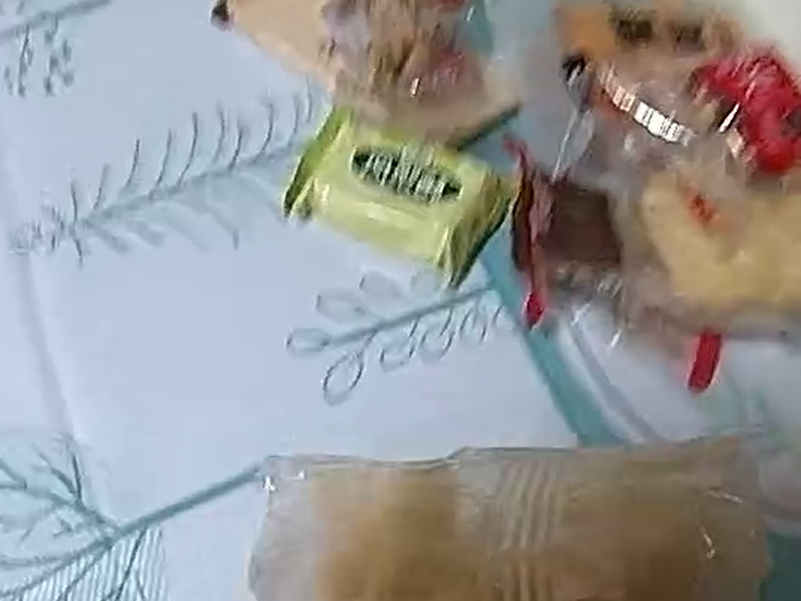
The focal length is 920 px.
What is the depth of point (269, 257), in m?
0.30
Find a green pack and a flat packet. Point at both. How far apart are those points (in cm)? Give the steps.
Green pack: at (395, 184), depth ≈ 30.1 cm
Flat packet: at (366, 35), depth ≈ 29.4 cm
Offset in the image plane ≈ 5.4 cm
Depth offset = 30.1 − 29.4 = 0.7 cm
Straight-line distance = √(offset in the image plane² + depth offset²) = √(5.4² + 0.7²) = 5.4 cm
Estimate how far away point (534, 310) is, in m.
0.29
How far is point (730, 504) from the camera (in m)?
0.11
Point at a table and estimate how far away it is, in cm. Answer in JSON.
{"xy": [51, 334], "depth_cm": 27.3}
